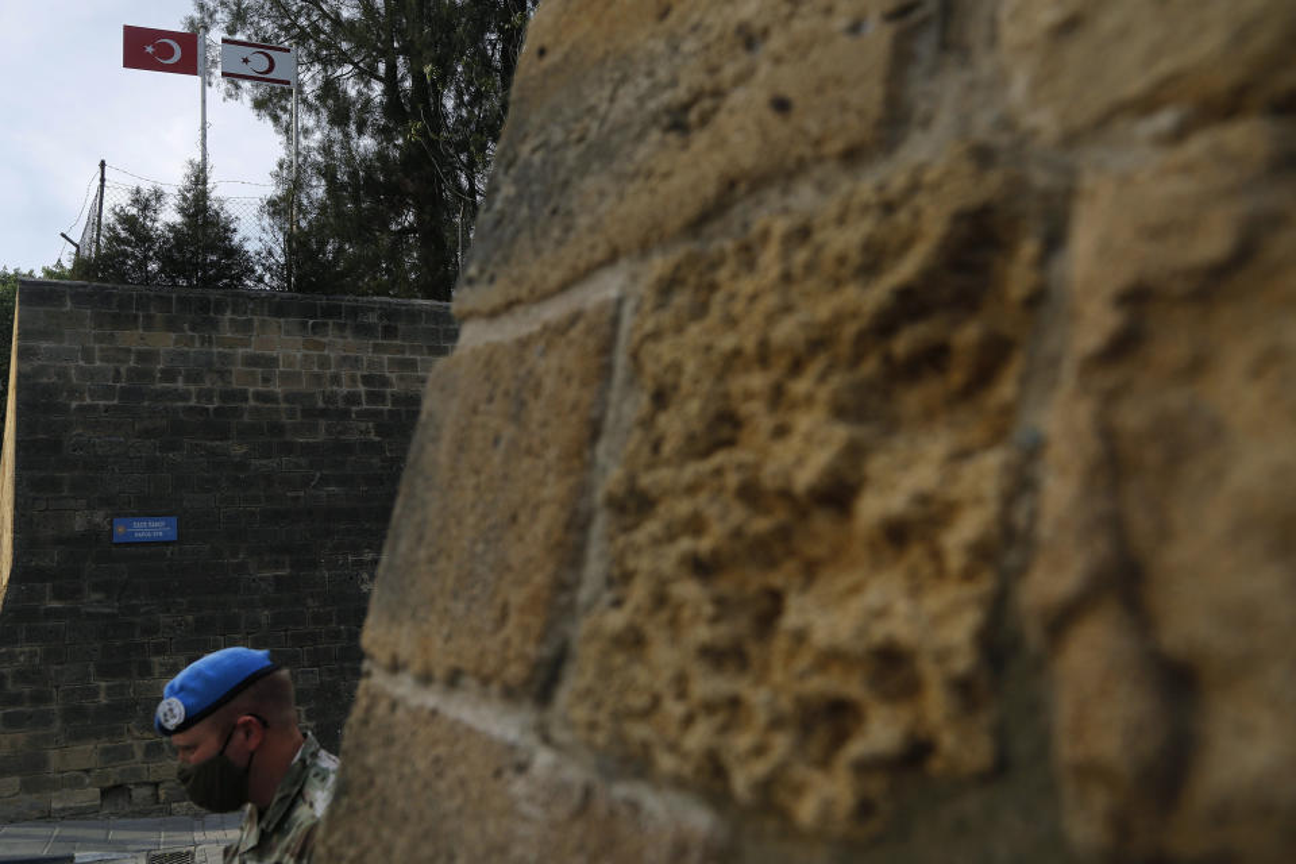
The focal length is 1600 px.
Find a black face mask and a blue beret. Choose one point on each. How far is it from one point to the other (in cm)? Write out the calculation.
Black face mask: pixel (216, 780), depth ≈ 288.4 cm
Blue beret: pixel (208, 686), depth ≈ 294.4 cm
Difference across the image ≈ 16.4 cm
Depth difference = 294.4 − 288.4 = 6.0 cm
Distance = √(difference across the image² + depth difference²) = √(16.4² + 6.0²) = 17.5 cm
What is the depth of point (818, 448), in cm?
173.3
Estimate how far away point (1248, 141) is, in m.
1.661
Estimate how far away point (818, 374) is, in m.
1.740
